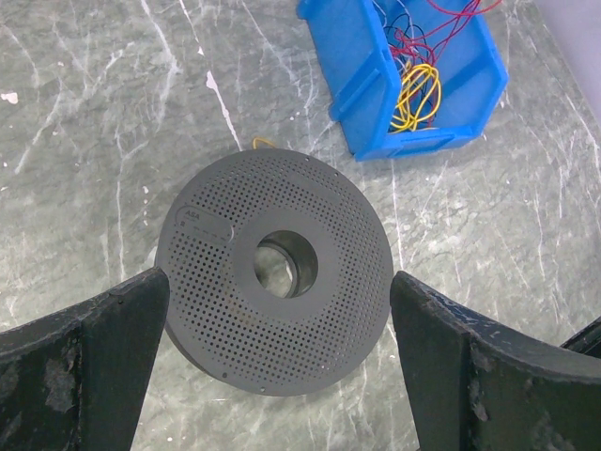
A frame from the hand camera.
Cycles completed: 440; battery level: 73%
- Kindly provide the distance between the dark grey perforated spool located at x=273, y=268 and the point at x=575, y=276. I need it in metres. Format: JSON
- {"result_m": 0.424}
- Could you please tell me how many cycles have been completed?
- 440 cycles
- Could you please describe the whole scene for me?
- A dark grey round object with many small holes and an open centre rests on a grey, marble-patterned surface. Near the top is a blue plastic bin holding red, yellow and other thin wires. Two dark gripper fingers reach in from the lower left and lower right.
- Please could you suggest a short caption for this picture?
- Gripper over a perforated disc, near a blue bin
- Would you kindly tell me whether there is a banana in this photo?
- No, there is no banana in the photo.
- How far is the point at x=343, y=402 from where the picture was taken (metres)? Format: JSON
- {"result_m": 0.379}
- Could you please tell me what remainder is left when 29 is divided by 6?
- The remainder is 5, because 6 times 4 is 24 and 29 minus 24 is 5.
